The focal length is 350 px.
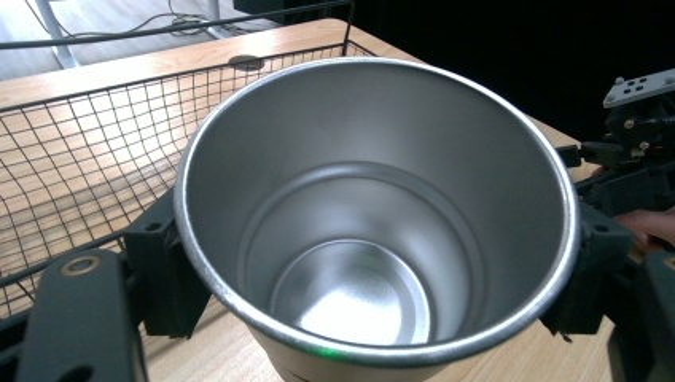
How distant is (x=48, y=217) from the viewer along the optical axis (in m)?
0.260

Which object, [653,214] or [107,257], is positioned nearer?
[107,257]

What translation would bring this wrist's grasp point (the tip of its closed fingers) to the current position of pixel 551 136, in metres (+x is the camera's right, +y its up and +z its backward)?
(0.264, 0.073, -0.328)

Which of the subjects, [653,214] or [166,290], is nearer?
[166,290]

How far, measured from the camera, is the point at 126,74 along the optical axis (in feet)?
1.377

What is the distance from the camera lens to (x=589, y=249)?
0.225ft

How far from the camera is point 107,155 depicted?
314mm

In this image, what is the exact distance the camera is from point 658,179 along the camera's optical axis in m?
0.251

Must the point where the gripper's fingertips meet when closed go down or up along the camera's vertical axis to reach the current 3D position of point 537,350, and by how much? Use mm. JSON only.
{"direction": "down", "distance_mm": 108}

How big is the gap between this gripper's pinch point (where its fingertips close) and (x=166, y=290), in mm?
63

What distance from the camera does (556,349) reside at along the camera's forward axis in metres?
0.238

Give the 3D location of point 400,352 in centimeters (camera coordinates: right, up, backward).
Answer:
(0.9, -2.3, -4.8)

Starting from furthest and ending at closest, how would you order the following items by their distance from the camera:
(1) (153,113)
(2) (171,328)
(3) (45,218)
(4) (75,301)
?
1. (1) (153,113)
2. (3) (45,218)
3. (2) (171,328)
4. (4) (75,301)

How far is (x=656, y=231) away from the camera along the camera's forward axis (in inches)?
10.50

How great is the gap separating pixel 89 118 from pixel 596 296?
42.5cm

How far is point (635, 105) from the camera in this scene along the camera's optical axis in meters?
0.256

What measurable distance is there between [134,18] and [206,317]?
7.963 feet

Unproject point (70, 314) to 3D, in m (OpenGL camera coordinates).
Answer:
(-0.043, -0.020, -0.055)

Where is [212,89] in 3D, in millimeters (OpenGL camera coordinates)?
(-151, 123, -416)

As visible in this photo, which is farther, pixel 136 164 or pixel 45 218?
pixel 136 164

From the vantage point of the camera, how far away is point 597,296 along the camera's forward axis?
0.073 meters

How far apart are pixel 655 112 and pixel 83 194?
44.0cm

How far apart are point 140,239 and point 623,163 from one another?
342 millimetres

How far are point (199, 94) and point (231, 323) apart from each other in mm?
286

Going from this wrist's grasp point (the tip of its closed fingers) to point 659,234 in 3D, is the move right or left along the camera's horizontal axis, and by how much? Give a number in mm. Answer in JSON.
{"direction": "right", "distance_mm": 242}

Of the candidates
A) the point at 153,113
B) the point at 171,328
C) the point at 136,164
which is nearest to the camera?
the point at 171,328
